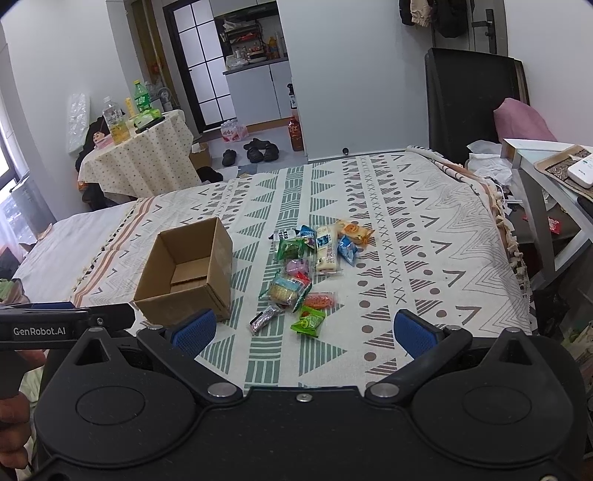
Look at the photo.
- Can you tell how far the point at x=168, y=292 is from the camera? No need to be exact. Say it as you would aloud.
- Twenty inches.
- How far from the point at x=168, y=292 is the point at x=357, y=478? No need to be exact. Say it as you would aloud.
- Twenty-two inches.
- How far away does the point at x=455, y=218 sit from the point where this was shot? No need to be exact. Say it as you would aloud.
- Twenty inches.
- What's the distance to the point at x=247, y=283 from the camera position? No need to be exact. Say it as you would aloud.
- Twenty inches.
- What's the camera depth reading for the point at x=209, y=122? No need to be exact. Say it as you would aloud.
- One hundred twenty-six inches.
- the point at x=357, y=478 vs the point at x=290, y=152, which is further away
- The point at x=290, y=152.
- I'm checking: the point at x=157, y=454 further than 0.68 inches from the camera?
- Yep.
